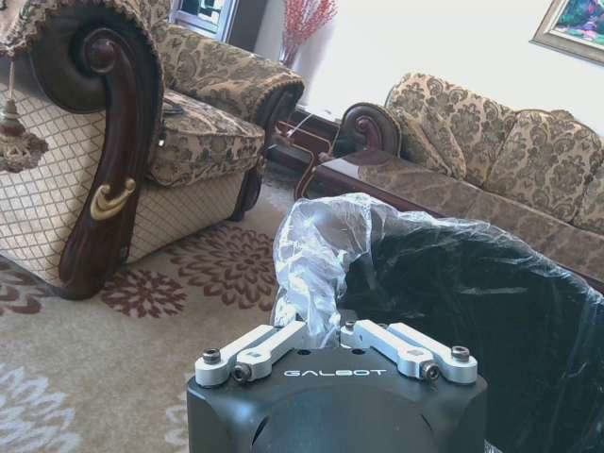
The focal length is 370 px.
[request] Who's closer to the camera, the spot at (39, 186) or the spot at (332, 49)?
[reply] spot at (39, 186)
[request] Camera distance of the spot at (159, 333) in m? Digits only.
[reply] 0.87
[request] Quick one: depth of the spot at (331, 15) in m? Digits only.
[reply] 2.54
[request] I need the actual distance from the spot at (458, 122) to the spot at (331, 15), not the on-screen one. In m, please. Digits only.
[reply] 1.16
